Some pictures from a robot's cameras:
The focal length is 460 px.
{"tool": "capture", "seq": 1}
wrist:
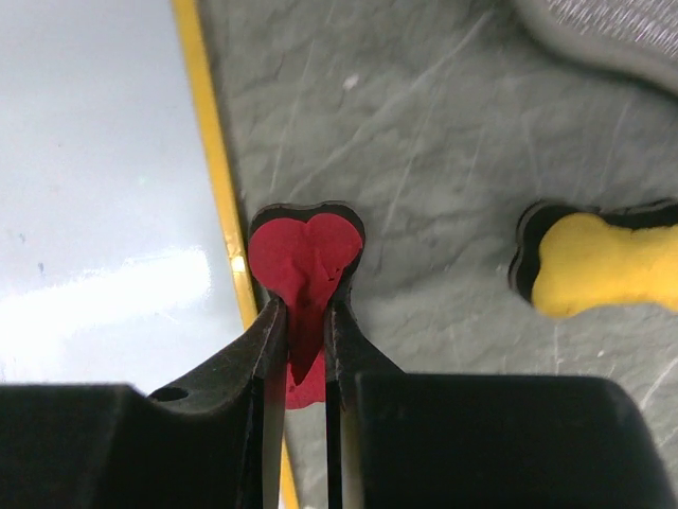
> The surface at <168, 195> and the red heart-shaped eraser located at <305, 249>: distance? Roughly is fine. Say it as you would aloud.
Two inches
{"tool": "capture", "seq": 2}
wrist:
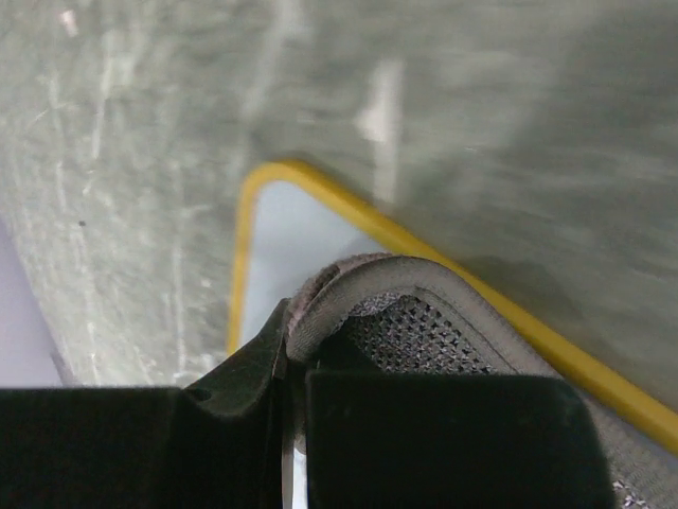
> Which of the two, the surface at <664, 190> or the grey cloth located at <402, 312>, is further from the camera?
The grey cloth located at <402, 312>
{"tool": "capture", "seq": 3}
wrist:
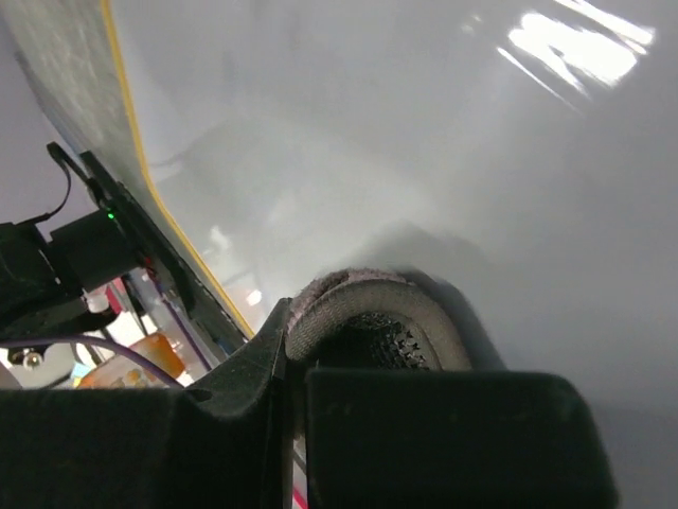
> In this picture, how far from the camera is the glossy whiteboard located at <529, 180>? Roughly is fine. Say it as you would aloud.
Three inches
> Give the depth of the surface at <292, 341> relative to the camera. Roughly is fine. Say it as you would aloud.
Four inches
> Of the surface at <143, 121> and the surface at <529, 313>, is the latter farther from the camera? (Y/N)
N
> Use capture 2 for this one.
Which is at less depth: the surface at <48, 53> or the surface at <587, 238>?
The surface at <587, 238>
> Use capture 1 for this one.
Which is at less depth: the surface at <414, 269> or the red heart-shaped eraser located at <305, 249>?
The red heart-shaped eraser located at <305, 249>
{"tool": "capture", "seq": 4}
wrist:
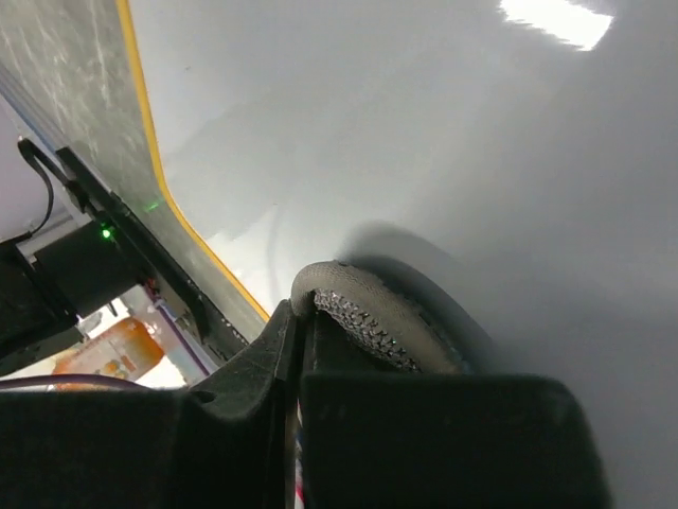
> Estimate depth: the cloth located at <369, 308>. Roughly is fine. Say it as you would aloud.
Four inches
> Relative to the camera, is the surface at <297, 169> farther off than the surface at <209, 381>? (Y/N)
Y
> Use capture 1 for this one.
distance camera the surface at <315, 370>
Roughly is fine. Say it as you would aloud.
Six inches
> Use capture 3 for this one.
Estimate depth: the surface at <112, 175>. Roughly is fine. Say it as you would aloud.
Sixteen inches
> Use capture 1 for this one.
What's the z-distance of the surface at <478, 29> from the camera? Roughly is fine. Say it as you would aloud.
Six inches
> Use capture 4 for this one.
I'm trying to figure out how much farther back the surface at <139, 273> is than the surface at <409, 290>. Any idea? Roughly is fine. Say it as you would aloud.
Nine inches
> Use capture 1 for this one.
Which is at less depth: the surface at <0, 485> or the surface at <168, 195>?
The surface at <0, 485>
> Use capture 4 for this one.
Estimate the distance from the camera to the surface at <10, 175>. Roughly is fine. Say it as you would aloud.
Twenty-two inches
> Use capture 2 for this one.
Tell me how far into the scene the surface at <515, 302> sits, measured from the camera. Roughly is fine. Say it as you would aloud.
Four inches
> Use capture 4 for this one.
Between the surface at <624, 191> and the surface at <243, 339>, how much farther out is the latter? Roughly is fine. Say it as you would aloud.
Nine inches
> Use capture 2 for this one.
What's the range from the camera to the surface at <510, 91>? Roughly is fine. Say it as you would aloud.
Four inches
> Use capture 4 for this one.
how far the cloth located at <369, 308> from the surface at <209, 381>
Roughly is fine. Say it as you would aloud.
Two inches
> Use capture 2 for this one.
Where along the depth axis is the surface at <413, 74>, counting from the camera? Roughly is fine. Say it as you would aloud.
Four inches
